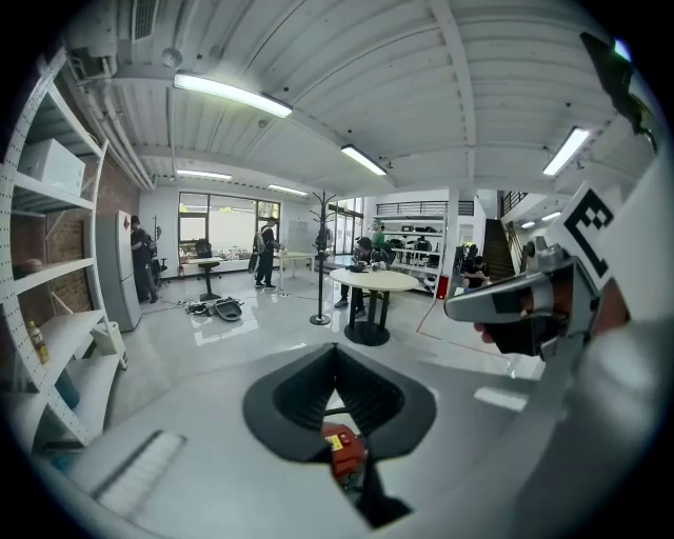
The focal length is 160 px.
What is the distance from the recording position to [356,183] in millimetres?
4018

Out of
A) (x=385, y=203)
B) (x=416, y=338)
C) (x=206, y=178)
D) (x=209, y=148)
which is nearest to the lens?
(x=416, y=338)

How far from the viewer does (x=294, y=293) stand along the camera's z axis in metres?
3.116

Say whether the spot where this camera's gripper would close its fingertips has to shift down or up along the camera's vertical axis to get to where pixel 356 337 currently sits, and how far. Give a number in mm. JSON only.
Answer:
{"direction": "down", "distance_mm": 707}

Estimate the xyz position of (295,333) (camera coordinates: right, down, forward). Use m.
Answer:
(-0.463, 0.733, 1.760)

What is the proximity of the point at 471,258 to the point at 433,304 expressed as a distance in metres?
3.406

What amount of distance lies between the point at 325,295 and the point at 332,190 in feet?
10.448

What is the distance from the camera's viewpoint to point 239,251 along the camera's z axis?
15.339 ft

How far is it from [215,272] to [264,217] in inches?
97.15

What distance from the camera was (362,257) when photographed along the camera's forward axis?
2.210m

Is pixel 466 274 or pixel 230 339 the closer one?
pixel 230 339

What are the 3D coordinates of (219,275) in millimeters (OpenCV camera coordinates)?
(-3359, 132, 4039)

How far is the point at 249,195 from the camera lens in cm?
440.0

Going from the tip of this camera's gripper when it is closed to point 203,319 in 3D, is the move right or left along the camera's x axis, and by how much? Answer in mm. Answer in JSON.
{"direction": "left", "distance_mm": 1789}

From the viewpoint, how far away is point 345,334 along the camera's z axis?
1.773m

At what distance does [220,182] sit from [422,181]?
5.550 metres

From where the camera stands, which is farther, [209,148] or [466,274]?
[466,274]

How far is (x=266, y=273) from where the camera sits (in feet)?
10.965

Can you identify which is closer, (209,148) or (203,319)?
(203,319)

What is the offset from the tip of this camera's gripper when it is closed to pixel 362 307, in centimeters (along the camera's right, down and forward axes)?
(40.5, 50.1, 219.5)

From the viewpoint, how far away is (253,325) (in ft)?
5.963

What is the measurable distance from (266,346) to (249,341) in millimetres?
228

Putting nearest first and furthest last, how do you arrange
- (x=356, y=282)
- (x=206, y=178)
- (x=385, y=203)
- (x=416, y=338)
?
(x=356, y=282) → (x=416, y=338) → (x=206, y=178) → (x=385, y=203)

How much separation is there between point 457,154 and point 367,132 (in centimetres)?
164.6

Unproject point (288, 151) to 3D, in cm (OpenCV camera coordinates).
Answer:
(-86.9, -222.4, 247.2)

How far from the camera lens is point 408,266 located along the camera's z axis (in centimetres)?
349.7

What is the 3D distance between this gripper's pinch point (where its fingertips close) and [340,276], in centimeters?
149.9
